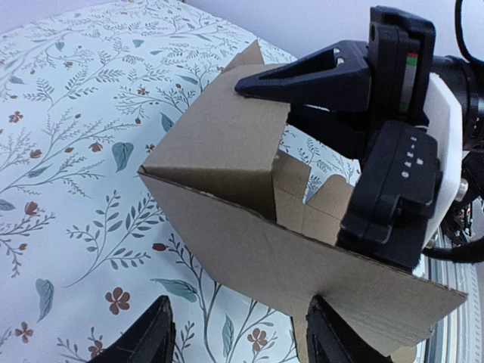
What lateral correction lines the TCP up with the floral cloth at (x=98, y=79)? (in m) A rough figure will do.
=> 0.16 m to the left
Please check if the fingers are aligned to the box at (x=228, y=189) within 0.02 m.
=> no
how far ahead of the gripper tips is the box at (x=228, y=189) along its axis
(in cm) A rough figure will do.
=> around 3 cm
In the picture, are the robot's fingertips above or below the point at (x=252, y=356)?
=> above
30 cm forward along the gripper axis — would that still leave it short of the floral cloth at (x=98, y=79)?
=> no
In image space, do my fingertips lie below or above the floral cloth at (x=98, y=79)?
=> below
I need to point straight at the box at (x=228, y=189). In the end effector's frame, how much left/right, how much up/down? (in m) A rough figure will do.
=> 0.01 m to the left and 0.04 m up
